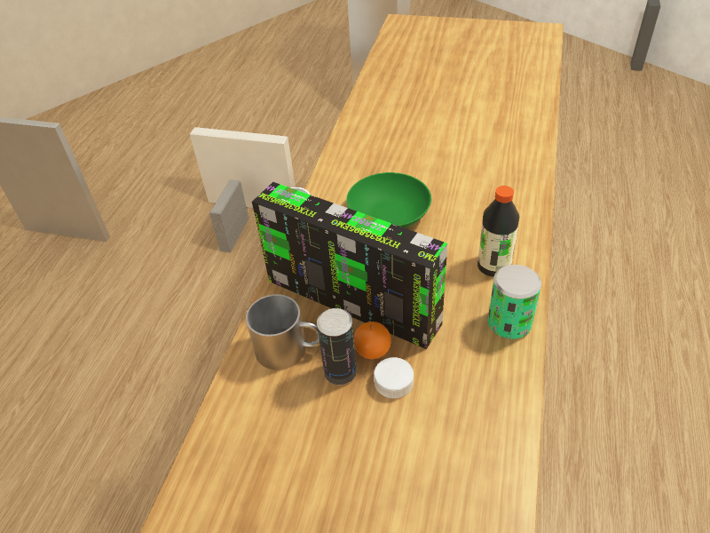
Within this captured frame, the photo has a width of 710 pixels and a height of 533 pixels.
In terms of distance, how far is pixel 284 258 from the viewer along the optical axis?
1113 mm

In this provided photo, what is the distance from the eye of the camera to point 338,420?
3.206ft

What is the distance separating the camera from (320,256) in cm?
105.0

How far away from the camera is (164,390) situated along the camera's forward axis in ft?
7.073

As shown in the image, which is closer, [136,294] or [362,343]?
[362,343]

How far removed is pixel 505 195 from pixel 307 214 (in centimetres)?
32.9

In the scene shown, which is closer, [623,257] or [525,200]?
[525,200]

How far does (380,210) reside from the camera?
131.0cm

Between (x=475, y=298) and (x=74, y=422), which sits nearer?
(x=475, y=298)

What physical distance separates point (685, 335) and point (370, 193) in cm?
145.9

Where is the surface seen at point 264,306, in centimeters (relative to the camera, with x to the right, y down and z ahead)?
(-14.9, 6.7, 105.7)

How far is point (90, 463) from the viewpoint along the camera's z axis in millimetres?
1980

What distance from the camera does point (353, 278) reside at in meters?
1.041

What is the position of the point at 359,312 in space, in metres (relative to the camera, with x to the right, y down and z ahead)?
(0.008, 0.078, 1.096)

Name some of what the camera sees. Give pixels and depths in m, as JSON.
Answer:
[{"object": "bottle", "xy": [498, 232], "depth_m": 1.092}, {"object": "bowl", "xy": [390, 198], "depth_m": 1.334}, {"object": "can", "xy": [514, 301], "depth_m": 0.997}, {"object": "cylinder", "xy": [393, 377], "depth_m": 0.996}]

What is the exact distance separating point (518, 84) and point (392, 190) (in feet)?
1.785

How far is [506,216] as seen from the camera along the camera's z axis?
1.076 meters

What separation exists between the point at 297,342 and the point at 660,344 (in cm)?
162.2
